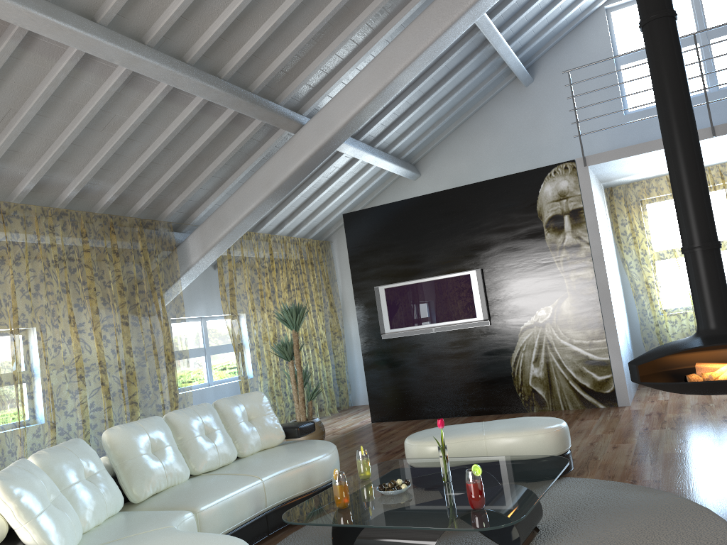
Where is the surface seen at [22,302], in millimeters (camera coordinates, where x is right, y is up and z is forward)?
(-5202, -460, 9601)

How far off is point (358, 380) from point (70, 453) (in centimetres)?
670

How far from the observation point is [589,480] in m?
3.91

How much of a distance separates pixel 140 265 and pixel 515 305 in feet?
23.9

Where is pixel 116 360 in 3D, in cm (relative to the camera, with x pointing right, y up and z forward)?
(-407, -146, 1037)

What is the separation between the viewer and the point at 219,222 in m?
6.75

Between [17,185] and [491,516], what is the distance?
15.2ft

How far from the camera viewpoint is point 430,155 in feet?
30.1

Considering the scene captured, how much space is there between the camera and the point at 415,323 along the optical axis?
7.38m

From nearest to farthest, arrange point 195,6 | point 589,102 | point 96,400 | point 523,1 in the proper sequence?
point 195,6
point 523,1
point 589,102
point 96,400

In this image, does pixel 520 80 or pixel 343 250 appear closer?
pixel 520 80

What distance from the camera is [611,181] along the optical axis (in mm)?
7657

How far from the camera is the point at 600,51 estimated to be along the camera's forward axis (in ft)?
26.7

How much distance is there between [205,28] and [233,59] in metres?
0.47

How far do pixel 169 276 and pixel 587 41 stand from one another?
7720 mm

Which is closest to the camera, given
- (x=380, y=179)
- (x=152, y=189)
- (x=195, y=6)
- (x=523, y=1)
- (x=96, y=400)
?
(x=195, y=6)

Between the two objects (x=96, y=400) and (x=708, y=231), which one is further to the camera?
(x=96, y=400)

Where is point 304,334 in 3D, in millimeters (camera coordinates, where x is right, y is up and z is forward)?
(-1956, -2050, 20777)

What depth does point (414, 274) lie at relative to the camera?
7452 millimetres

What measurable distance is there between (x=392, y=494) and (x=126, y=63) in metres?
3.39

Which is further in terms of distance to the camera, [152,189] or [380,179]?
[380,179]

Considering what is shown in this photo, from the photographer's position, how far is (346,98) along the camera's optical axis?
608 centimetres

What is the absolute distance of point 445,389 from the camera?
7.26m
